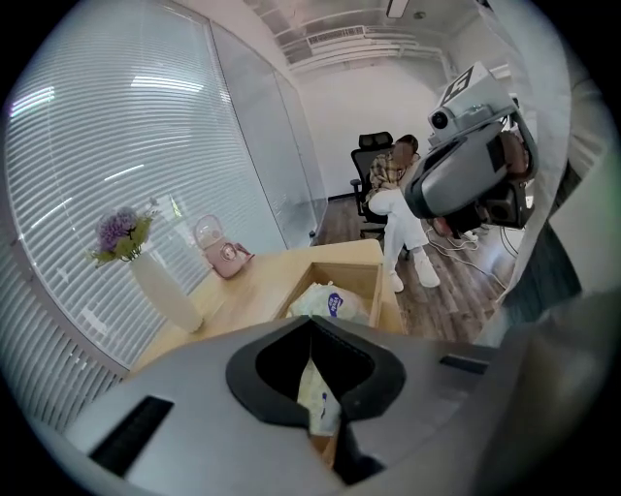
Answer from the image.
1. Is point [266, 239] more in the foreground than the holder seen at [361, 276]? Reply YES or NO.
NO
